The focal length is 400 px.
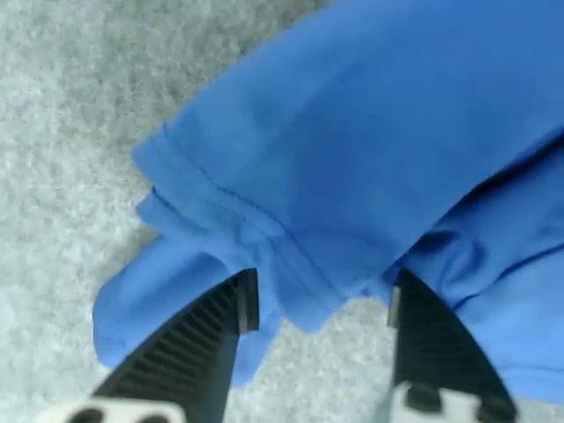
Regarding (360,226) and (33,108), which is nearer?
(360,226)

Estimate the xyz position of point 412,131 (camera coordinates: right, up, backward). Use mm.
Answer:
(45, 27, -135)

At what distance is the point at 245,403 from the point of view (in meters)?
0.204

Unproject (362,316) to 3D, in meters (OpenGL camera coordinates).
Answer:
(0.036, -0.046, -0.176)

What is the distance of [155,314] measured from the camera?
0.160 metres

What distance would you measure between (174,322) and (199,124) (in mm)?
71

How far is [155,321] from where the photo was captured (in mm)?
160

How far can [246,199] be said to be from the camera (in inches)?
5.79

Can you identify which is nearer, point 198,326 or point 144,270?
point 198,326

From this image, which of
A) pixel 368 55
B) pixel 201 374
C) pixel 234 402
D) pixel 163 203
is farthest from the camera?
pixel 234 402

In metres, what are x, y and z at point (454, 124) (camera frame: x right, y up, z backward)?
(0.058, 0.029, -0.132)

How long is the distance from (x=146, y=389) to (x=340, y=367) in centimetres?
12.4

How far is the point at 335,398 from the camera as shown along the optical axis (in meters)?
0.193

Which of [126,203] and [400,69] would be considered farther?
[126,203]

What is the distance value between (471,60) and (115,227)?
0.512 feet

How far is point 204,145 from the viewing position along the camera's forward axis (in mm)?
143

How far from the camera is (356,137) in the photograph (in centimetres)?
13.8

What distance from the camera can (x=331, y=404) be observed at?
0.638 ft

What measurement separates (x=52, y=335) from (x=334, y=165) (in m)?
0.175

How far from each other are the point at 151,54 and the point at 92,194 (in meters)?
0.067

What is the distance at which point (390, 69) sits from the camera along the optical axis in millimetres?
131

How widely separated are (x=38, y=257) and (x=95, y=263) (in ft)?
0.099

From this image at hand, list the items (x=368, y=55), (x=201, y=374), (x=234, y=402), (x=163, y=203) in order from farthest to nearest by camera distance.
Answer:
(x=234, y=402) → (x=163, y=203) → (x=368, y=55) → (x=201, y=374)
